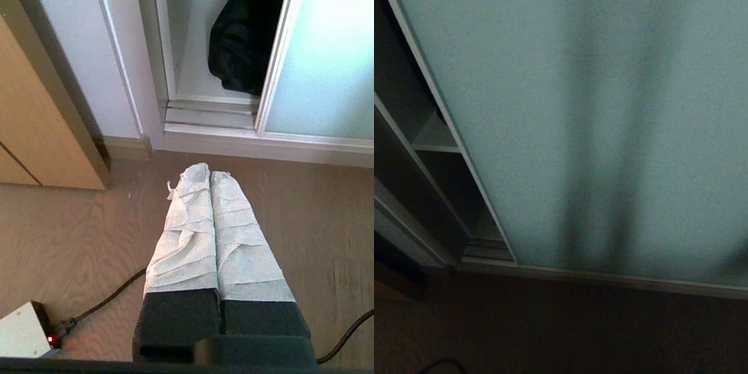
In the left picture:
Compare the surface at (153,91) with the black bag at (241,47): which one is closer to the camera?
The surface at (153,91).
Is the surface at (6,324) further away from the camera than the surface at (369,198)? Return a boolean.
False
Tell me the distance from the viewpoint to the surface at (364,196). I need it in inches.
30.4 inches.
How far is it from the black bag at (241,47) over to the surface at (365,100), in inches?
10.8 inches.
